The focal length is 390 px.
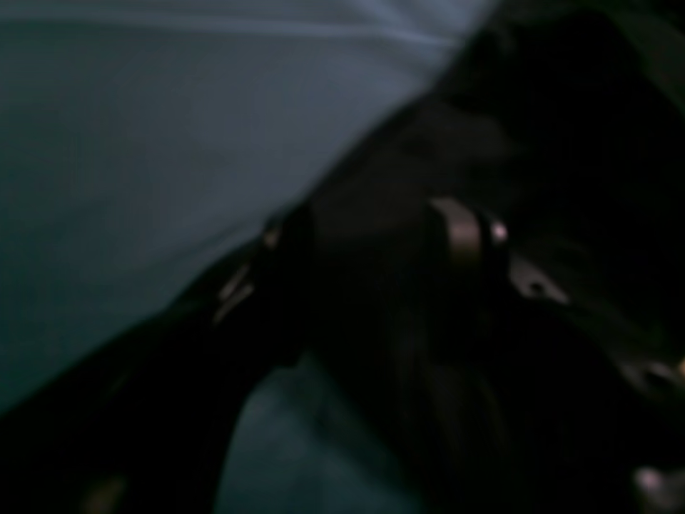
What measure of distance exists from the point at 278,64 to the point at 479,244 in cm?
16.1

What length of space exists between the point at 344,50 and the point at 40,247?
0.549ft

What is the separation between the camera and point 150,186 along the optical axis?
176 mm

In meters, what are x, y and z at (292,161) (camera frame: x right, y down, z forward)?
(-0.023, -0.046, 0.192)

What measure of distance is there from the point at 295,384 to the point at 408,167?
0.400 ft

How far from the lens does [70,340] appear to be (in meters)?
0.159

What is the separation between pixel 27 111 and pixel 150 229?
2.71 inches

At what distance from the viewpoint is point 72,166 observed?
0.561 feet

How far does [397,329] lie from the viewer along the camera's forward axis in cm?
18.5

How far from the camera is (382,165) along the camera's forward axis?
20.2 centimetres

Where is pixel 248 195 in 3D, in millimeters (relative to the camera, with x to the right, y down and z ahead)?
(-42, -28, 184)

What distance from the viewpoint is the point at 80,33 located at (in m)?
0.183

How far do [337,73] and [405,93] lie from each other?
39 millimetres

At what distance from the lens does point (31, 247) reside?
0.533 feet

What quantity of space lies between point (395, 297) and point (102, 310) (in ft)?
0.403

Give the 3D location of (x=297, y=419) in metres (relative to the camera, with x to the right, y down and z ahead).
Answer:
(-0.019, 0.070, 0.169)

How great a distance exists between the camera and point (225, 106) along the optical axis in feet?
0.623

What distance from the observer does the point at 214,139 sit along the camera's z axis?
18.5 centimetres
